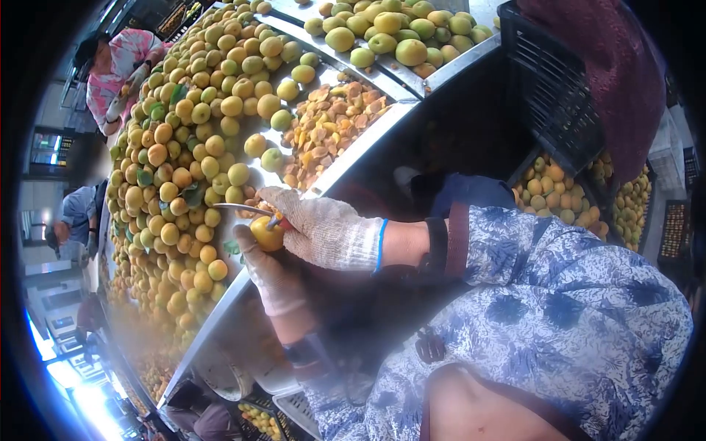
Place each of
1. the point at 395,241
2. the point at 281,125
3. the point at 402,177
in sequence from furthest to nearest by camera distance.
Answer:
1. the point at 402,177
2. the point at 281,125
3. the point at 395,241

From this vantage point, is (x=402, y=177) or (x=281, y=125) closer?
(x=281, y=125)

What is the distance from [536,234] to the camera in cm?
19.0

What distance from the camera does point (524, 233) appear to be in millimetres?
199

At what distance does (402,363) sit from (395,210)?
476 mm

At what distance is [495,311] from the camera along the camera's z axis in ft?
0.652

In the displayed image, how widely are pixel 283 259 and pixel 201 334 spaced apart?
385mm

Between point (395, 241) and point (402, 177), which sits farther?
point (402, 177)

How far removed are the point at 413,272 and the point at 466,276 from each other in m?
0.068

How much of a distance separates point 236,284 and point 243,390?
0.518m

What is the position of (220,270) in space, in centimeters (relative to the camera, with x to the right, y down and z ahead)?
(-30.6, 9.0, 41.0)

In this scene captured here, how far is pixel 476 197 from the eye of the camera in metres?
0.268

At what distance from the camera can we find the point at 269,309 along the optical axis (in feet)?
0.861

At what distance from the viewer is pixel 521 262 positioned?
20.2cm

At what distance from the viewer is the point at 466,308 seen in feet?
0.783

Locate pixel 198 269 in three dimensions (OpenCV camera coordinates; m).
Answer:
(-0.377, 0.094, 0.414)

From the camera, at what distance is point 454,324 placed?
236 millimetres

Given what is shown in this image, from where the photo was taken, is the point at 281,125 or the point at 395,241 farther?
the point at 281,125

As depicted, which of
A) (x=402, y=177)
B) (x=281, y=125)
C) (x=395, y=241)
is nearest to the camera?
(x=395, y=241)

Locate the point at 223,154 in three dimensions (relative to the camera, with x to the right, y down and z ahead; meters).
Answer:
(-0.287, -0.152, 0.386)

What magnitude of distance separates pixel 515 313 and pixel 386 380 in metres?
0.170

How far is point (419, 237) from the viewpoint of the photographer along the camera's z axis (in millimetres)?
231

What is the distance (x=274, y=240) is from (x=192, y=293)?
31.9cm
